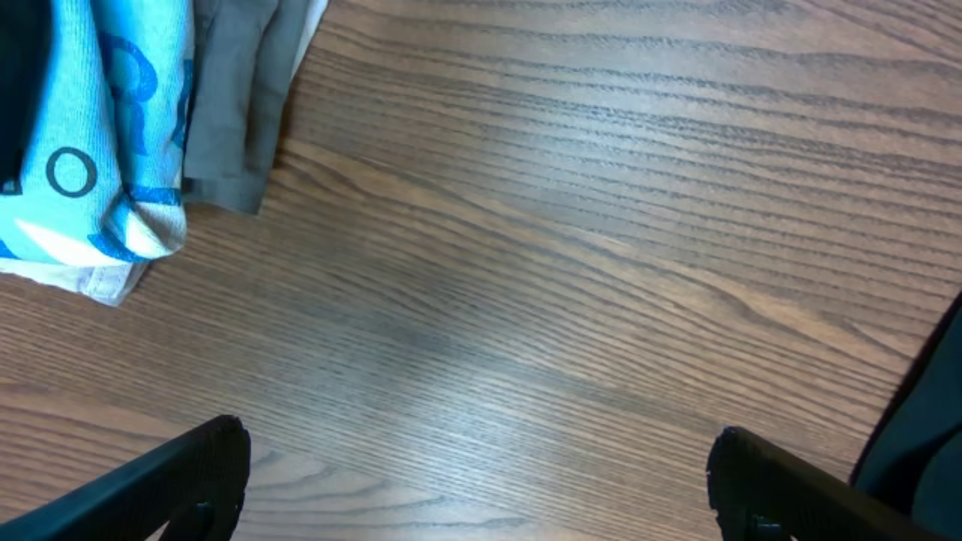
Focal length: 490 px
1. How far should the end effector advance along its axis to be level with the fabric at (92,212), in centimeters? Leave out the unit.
6.4
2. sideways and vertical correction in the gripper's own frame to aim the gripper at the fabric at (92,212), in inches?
left: 4.5, up: 1.0
